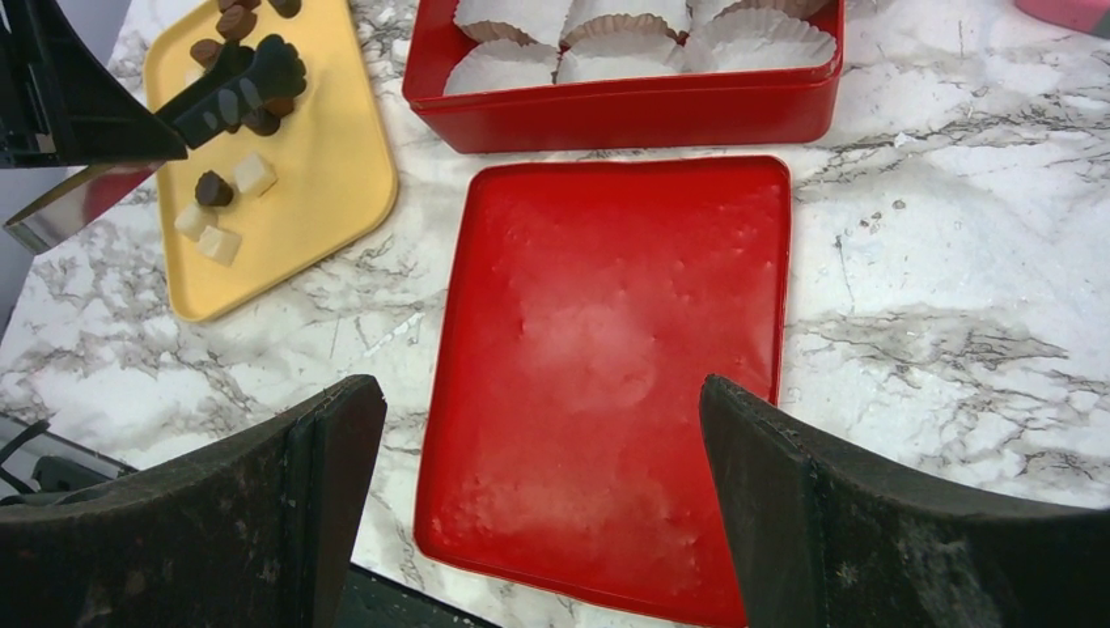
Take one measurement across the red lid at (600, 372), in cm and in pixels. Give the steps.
Actual span: about 20.2 cm
Opposite edges: (440, 350), (775, 396)
Apparent span = sqrt((775 - 440)^2 + (396 - 350)^2) = 338 px
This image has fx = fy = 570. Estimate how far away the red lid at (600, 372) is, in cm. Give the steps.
Depth = focal length * actual span / apparent span = 570 * 20.2 / 338 = 34.1 cm
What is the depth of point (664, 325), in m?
0.32
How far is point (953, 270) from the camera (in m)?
0.28
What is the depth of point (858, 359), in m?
0.29
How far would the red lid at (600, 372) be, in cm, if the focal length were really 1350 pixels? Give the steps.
Depth = focal length * actual span / apparent span = 1350 * 20.2 / 338 = 80.7 cm
